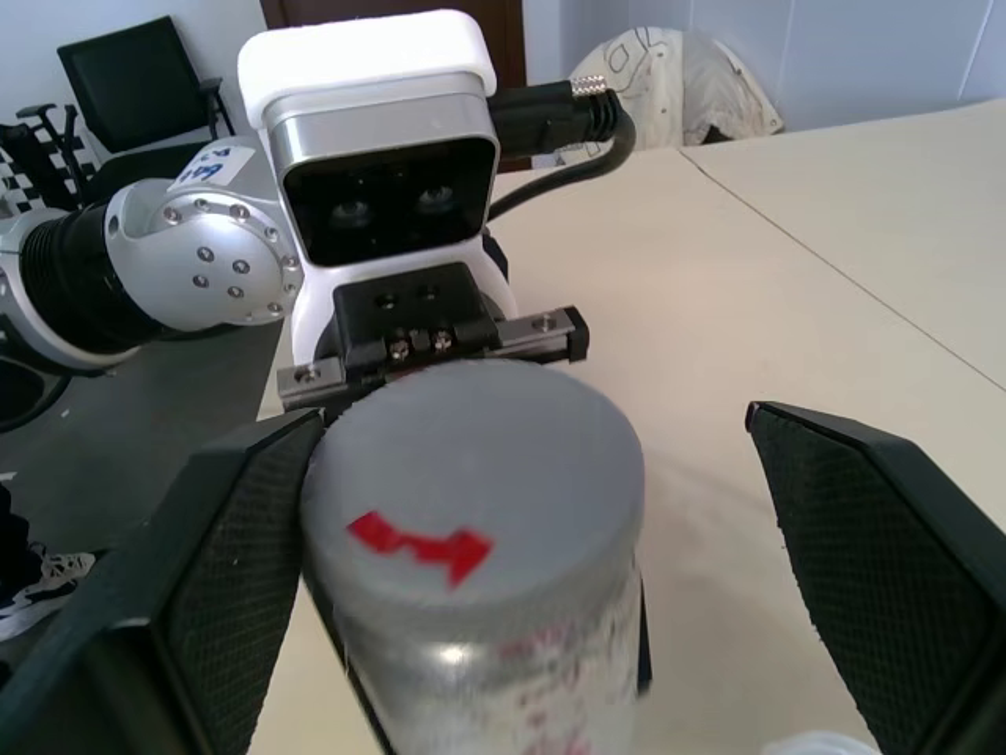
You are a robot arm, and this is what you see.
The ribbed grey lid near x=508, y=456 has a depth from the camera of 8.4 cm.
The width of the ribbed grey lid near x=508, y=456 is 4.6 cm.
